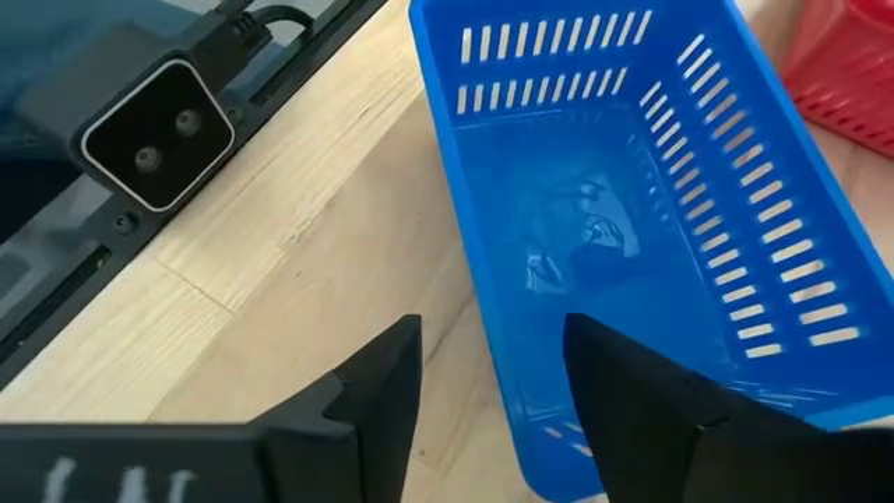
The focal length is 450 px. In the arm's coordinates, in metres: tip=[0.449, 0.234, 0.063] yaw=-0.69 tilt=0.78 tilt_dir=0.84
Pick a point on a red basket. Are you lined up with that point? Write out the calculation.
Red basket: pixel (840, 71)
Spot straight below the gripper: (493, 331)
Offset right in the picture ≈ 0.147 m
Offset up in the picture ≈ 0.112 m
Picture right, in the arm's axes = (cos(yaw), sin(yaw)) = (cos(-0.69), sin(-0.69)) = (0.771, -0.637)
Picture up, in the arm's axes = (-sin(yaw), cos(yaw)) = (0.637, 0.771)
Move = offset right × picture right + offset up × picture up = 0.147 × (0.771, -0.637) + 0.112 × (0.637, 0.771) = (0.185, -0.007) m
Target = tip + move = (0.449, 0.234) + (0.185, -0.007) = (0.634, 0.227) m
Distance to move = √(0.185² + (-0.007)²) = 0.185 m
Lined up (within 0.02 m)? 0.185 ≥ 0.02, so no
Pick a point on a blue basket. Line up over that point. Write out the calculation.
Blue basket: pixel (653, 210)
Spot straight below the gripper: (493, 331)
Offset right in the picture ≈ 0.076 m
Offset up in the picture ≈ 0.065 m
Picture right, in the arm's axes = (cos(yaw), sin(yaw)) = (cos(-0.69), sin(-0.69)) = (0.771, -0.637)
Picture up, in the arm's axes = (-sin(yaw), cos(yaw)) = (0.637, 0.771)
Move = offset right × picture right + offset up × picture up = 0.076 × (0.771, -0.637) + 0.065 × (0.637, 0.771) = (0.100, 0.002) m
Target = tip + move = (0.449, 0.234) + (0.100, 0.002) = (0.549, 0.236) m
Distance to move = √(0.100² + 0.002²) = 0.100 m
Lined up to begin with (within 0.02 m)? 0.100 ≥ 0.02, so no
